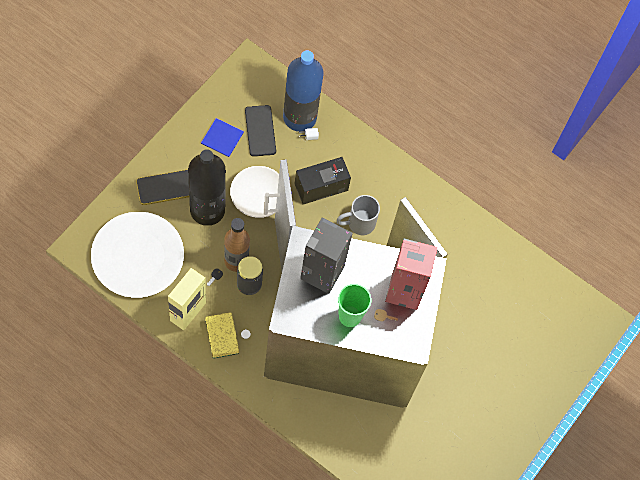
[request] What is the distance between the jar at column 249, row 275 and the cup at column 353, row 304, measured point to point?
A: 0.37 metres
B: 0.72 metres
C: 0.19 metres
[reply] A
[request] What's the z-distance of the jar at column 249, row 275 from the camera?
A: 1.79 metres
B: 3.23 metres
[reply] B
[request] Let me know whether the surface at column 625, row 78 is farther from the camera than 3 metres.
A: Yes
B: No
[reply] A
[request] For my depth test, please say which of the cup at column 353, row 304 and the tile at column 222, row 137 is the farther object.
A: the tile
B: the cup
[reply] A
